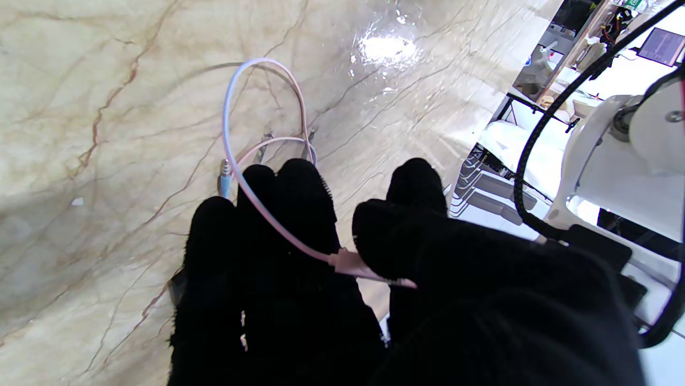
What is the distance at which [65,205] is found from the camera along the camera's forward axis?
0.482 ft

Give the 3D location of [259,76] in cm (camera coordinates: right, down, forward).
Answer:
(-5.4, -7.5, 18.9)

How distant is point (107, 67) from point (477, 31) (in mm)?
447

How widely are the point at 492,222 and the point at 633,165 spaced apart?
0.96m

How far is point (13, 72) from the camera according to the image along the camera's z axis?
10.6cm

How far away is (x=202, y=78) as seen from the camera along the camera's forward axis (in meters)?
0.16

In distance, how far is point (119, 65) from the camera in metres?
0.13

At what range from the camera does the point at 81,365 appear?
0.22m

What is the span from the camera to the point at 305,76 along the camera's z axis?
0.22 m

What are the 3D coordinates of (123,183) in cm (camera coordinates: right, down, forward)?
(-12.3, -0.5, 16.3)

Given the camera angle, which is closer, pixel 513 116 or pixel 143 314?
pixel 143 314

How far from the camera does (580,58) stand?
2074 mm

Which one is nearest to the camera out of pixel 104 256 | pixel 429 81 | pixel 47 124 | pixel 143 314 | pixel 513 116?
pixel 47 124

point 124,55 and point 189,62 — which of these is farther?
point 189,62

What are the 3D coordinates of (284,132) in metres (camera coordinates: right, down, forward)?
(-0.047, -0.049, 0.238)

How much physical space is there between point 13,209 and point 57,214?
1.7 cm

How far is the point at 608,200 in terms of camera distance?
0.599 ft

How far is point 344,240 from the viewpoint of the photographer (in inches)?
20.63

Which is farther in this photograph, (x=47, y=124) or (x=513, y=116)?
(x=513, y=116)

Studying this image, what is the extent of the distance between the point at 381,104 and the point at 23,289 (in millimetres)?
319

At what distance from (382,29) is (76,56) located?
21.6 cm

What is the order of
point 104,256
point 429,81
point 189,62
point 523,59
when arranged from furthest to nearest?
point 523,59 → point 429,81 → point 104,256 → point 189,62

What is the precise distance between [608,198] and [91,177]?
0.30 metres
